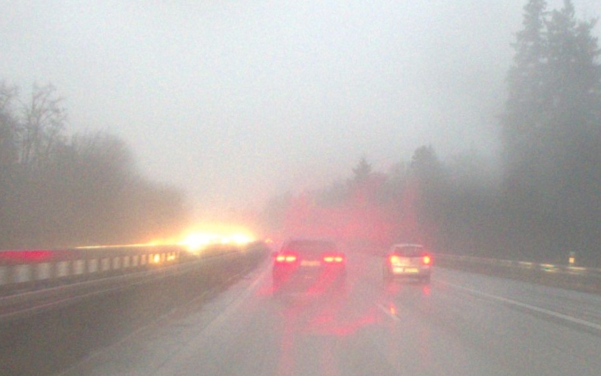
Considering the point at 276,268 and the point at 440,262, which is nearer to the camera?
the point at 276,268

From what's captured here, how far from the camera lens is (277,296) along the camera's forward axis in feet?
88.4

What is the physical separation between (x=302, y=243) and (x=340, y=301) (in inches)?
63.5

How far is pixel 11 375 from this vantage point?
1022 centimetres

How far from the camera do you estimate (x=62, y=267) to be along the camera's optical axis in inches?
705

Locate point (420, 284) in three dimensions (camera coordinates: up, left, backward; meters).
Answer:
(-3.40, -4.43, -41.20)

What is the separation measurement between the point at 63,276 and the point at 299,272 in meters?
9.67

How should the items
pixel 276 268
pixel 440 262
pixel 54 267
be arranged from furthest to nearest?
pixel 440 262
pixel 276 268
pixel 54 267

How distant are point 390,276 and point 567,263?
22.1ft

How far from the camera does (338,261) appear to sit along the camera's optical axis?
26.9 metres

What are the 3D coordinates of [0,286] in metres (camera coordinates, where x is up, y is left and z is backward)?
(-1.19, 3.79, -14.26)

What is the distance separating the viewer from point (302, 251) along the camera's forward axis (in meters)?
26.9

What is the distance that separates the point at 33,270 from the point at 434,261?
2649 centimetres

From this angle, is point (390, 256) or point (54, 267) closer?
point (54, 267)

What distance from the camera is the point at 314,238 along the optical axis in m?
27.0

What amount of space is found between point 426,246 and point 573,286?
573cm

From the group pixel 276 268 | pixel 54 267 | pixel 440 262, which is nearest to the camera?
pixel 54 267

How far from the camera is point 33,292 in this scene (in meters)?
16.4

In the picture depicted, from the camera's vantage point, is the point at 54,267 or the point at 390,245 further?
the point at 390,245

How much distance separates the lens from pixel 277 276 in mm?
26851

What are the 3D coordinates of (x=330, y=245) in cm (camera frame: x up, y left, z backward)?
(-133, -73, -2687)

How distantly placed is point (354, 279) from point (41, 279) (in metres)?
11.7

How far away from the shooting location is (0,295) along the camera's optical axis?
48.3ft
